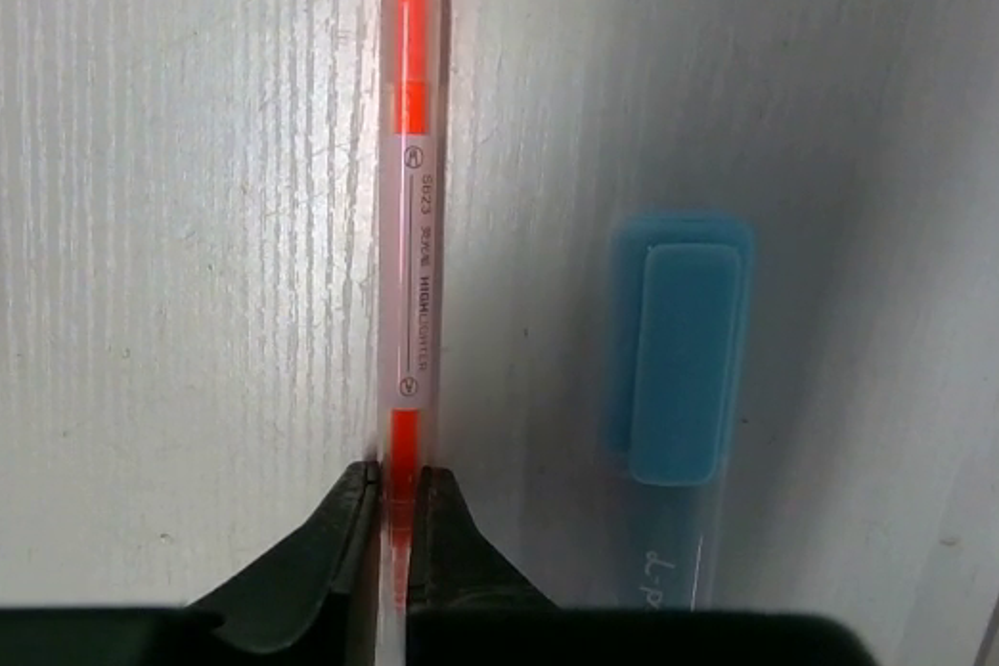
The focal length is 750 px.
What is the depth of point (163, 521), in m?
0.161
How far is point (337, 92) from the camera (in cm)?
13.2
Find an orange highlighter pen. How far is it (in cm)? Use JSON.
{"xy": [412, 0], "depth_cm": 12.6}
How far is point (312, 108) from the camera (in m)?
0.133
